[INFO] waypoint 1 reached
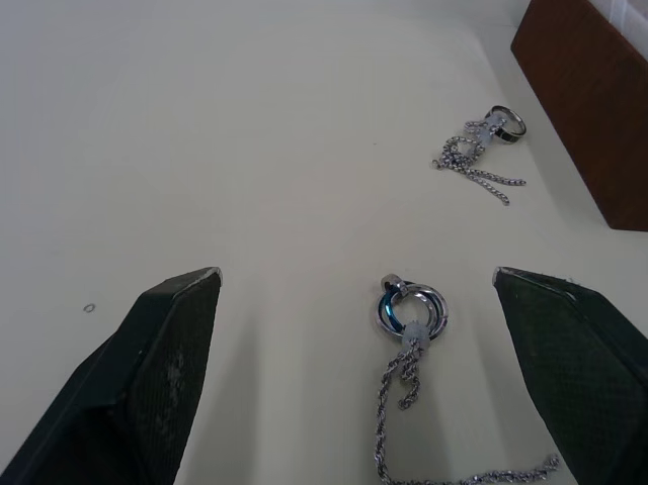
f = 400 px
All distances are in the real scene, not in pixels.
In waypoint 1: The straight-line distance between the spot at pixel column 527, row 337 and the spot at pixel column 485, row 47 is 257 mm.
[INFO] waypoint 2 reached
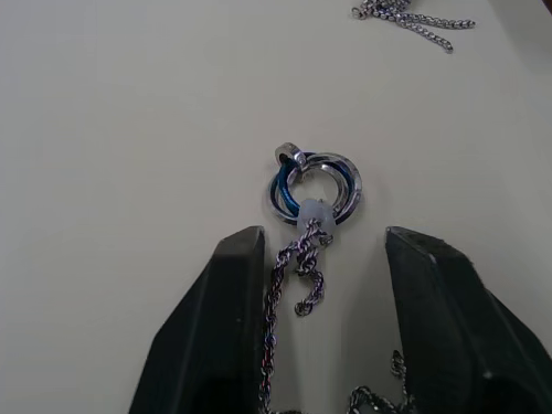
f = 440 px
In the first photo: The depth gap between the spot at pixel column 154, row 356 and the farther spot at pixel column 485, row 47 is 216 mm.
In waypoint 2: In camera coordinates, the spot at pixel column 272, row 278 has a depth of 97 mm.
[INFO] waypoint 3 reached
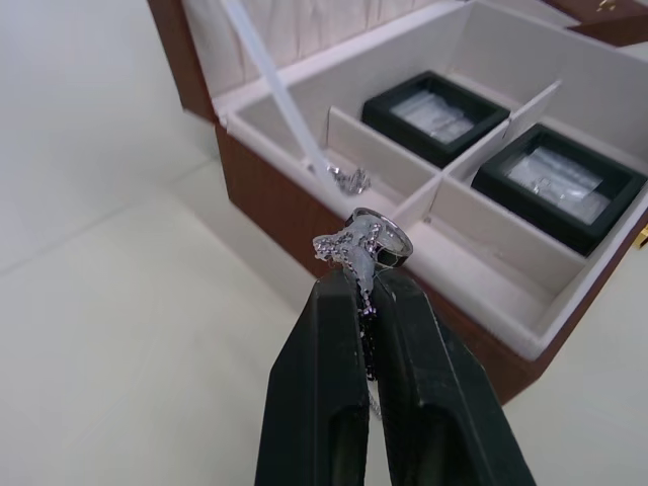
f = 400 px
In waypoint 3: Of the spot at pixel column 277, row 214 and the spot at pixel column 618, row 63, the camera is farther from the spot at pixel column 618, row 63.
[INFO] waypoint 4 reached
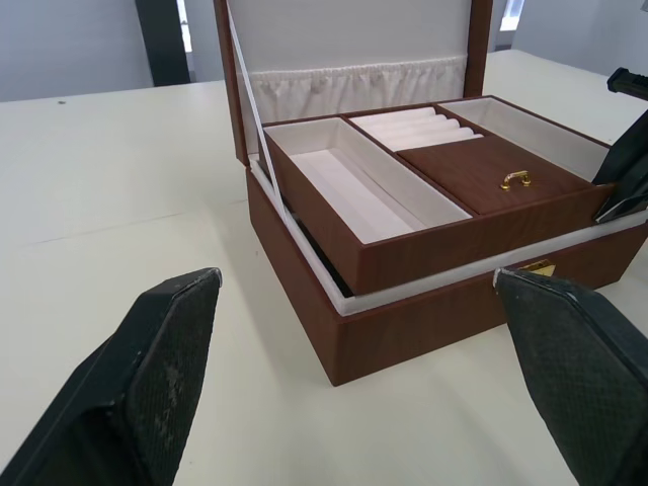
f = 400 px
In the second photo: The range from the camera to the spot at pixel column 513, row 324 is 65 mm.
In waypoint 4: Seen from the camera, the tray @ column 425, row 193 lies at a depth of 231 mm.
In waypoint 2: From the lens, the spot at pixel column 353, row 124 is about 122 mm away.
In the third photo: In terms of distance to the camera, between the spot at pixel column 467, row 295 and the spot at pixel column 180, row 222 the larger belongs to the spot at pixel column 180, row 222.
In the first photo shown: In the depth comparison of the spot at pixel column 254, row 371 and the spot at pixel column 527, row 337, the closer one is the spot at pixel column 527, row 337.
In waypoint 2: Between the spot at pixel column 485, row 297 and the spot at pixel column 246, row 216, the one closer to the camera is the spot at pixel column 485, row 297.
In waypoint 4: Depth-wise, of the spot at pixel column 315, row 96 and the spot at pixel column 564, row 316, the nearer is the spot at pixel column 564, row 316.
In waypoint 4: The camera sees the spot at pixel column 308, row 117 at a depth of 328 mm.
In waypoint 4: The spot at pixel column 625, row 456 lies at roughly 60 mm from the camera.
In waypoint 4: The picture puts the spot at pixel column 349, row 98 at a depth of 335 mm.
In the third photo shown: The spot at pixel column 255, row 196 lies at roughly 200 mm from the camera.
